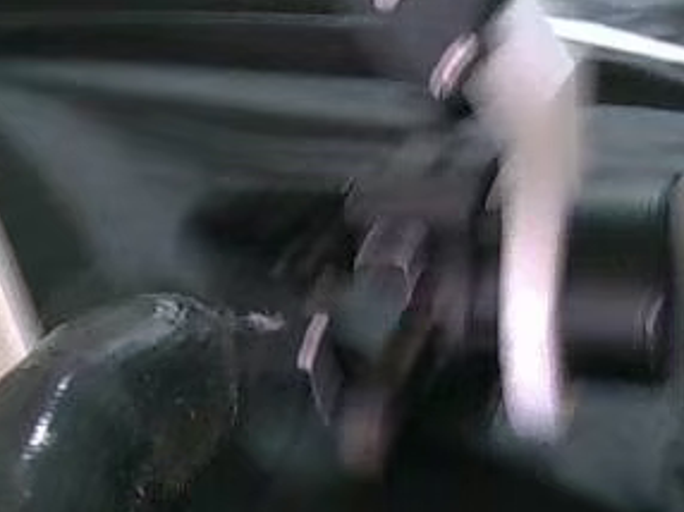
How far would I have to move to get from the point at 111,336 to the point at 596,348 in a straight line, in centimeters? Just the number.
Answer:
16
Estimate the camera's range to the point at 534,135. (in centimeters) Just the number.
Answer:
21
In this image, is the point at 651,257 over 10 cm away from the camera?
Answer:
yes
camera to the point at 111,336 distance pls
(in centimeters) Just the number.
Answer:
8
